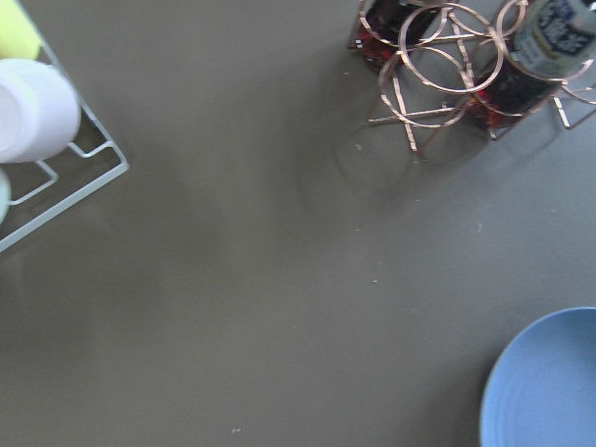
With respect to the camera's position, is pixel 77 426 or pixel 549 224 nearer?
pixel 77 426

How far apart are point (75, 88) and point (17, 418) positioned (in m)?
0.300

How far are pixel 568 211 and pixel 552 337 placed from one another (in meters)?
0.135

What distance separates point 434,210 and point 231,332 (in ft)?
0.744

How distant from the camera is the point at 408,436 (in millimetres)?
387

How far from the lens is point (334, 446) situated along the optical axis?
37.9 cm

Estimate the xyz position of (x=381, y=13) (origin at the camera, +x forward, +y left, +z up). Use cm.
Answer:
(43.2, -7.9, 19.9)

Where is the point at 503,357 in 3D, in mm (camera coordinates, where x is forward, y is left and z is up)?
(389, -177, -115)

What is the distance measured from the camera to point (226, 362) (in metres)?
0.390

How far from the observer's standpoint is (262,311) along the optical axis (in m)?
0.405

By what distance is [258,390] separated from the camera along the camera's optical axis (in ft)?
1.266

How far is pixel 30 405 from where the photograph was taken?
36.6cm

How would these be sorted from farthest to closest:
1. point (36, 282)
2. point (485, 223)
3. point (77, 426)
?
point (485, 223) > point (36, 282) > point (77, 426)

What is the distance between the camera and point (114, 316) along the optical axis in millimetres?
392

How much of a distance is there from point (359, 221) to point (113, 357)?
0.817 ft

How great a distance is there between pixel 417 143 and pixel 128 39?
1.027ft

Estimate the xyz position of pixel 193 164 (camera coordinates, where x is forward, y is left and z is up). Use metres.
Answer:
(0.438, 0.100, 0.057)

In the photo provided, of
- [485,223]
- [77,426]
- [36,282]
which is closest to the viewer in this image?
[77,426]

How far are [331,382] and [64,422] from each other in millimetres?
220

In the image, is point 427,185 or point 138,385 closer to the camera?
point 138,385

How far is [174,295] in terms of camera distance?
402mm

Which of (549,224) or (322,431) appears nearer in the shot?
(322,431)

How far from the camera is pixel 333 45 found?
491 millimetres
